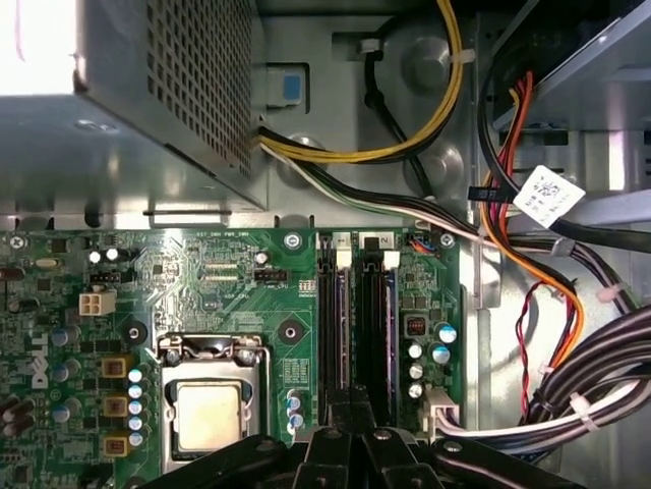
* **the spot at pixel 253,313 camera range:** 19.1 centimetres.
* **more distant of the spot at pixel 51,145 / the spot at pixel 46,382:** The spot at pixel 46,382.
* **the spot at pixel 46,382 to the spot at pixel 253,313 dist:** 10.6 centimetres.
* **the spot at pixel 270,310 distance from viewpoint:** 19.1 centimetres.
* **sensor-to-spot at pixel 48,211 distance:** 19.2 centimetres.
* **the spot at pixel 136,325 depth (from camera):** 19.1 centimetres.
